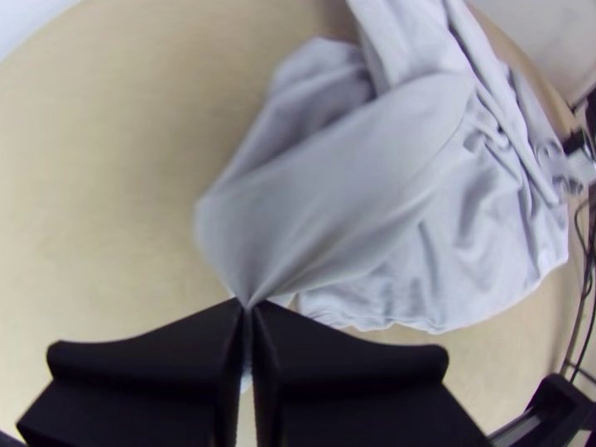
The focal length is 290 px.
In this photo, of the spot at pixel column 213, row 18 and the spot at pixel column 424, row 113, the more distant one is the spot at pixel column 213, row 18.
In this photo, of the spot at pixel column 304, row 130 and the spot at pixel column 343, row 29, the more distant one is the spot at pixel column 343, row 29.
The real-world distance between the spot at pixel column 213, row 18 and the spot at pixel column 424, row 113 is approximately 22cm.
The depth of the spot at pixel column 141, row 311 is 14cm.
